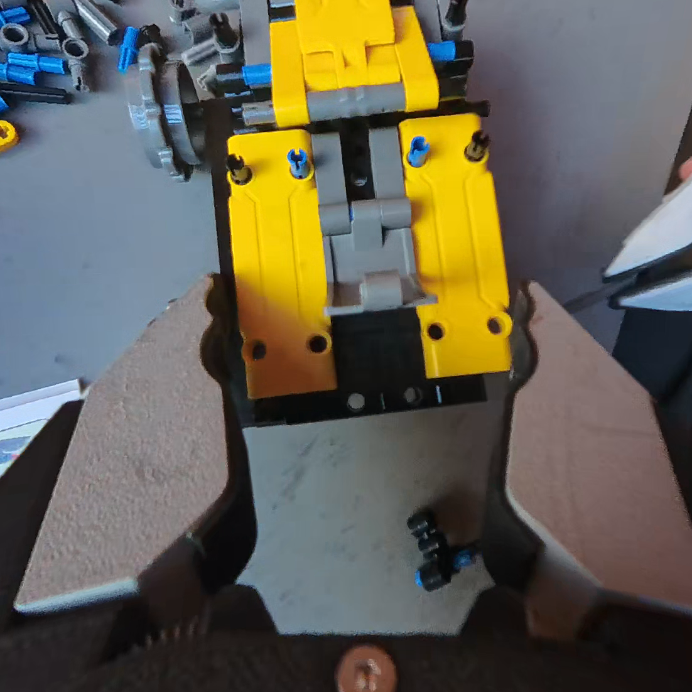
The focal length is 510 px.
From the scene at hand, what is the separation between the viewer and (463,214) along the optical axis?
0.135 meters

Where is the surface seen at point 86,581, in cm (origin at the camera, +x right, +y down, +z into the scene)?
(-3.1, 2.8, 6.5)

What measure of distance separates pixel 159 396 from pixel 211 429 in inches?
0.53

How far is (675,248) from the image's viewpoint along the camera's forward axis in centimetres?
16.4

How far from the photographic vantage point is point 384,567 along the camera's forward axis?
0.184 meters

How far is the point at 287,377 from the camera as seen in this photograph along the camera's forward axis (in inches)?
5.27

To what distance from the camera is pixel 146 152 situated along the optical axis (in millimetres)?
159

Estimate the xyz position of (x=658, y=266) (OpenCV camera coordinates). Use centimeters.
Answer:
(11.3, -2.9, 17.5)

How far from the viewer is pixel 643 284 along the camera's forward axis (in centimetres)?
17.2

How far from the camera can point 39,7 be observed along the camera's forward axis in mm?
167

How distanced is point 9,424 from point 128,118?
10.6 cm

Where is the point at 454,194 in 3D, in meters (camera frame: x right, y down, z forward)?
(0.030, -0.042, 0.135)

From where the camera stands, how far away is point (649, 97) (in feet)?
0.853

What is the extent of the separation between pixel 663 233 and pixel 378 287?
0.114m

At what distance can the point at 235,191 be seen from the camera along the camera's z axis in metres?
0.136
